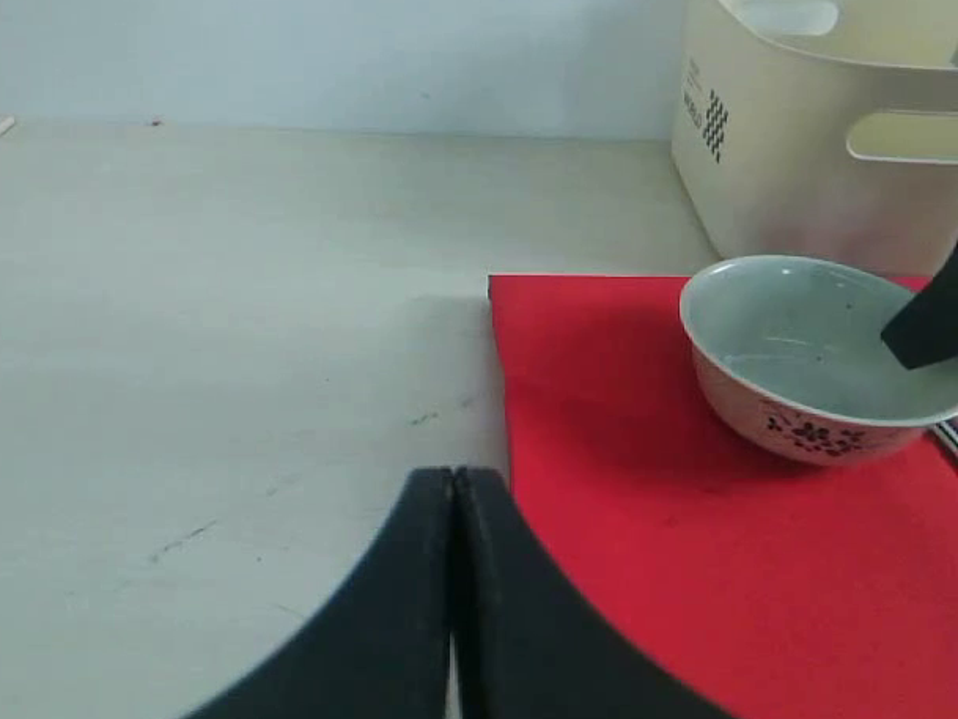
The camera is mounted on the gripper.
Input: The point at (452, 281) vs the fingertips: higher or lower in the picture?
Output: In the picture, the point at (452, 281) appears higher than the fingertips.
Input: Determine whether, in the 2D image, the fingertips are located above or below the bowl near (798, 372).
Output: The fingertips appear below the bowl near (798, 372) in the 2D image.
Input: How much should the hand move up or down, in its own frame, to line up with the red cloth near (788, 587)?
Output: Moving 0.130m down aligns it.
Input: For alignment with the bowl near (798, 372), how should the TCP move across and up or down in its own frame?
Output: The gripper should go 0.173m to the right and 0.091m down.
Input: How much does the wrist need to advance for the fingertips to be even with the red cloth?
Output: 0.144m.
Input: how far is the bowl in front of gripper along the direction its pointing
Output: Something like 0.257m.
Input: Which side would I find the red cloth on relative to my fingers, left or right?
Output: right
